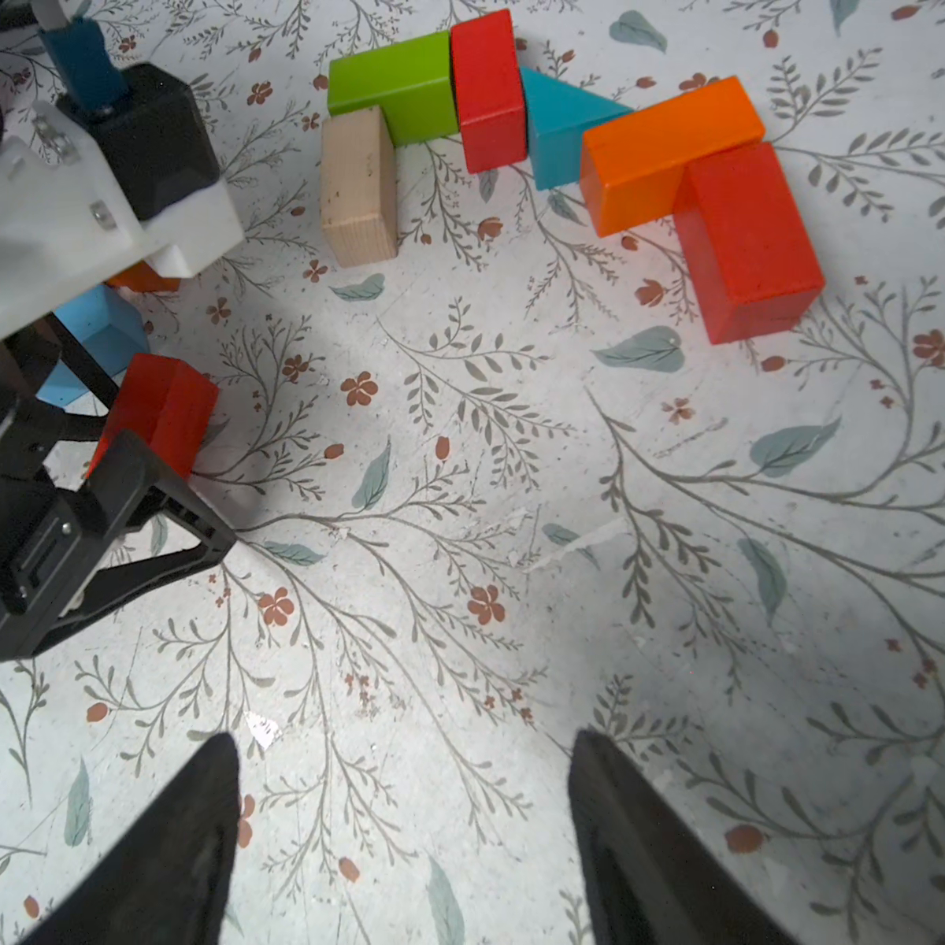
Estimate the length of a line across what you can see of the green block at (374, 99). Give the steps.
Real size ≈ 5.9 cm
Endpoints: (329, 110), (450, 82)
Size in pixels = √((450 − 329)² + (110 − 82)²) = 124 px
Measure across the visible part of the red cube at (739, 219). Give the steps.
Real size ≈ 6.6 cm
Endpoints: (720, 152), (773, 332)
Size in pixels = √((773 − 720)² + (332 − 152)²) = 188 px
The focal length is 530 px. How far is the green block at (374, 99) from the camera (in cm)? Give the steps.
Distance = focal length × real size / size in pixels = 530 × 5.9 / 124 = 25.2 cm
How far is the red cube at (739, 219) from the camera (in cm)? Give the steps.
Distance = focal length × real size / size in pixels = 530 × 6.6 / 188 = 18.6 cm
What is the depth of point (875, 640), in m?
0.17
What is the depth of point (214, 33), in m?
0.34
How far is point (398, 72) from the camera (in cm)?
25.0
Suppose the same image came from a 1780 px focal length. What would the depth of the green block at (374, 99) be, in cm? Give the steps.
Distance = focal length × real size / size in pixels = 1780 × 5.9 / 124 = 84.7 cm
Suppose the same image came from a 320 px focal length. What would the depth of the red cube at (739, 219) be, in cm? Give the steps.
Distance = focal length × real size / size in pixels = 320 × 6.6 / 188 = 11.2 cm
